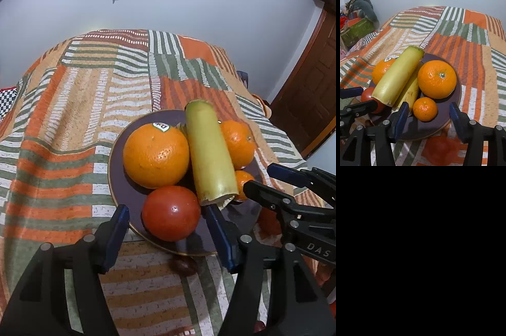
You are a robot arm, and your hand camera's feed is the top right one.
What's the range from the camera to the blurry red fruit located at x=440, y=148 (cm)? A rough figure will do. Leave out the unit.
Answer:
9
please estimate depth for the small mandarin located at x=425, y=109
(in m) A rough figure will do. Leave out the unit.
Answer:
0.13
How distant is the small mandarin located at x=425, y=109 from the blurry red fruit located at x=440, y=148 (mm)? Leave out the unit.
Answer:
59
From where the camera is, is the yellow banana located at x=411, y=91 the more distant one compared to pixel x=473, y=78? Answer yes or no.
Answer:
No
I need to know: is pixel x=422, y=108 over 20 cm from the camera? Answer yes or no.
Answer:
No
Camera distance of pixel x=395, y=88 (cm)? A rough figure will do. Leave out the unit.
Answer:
12
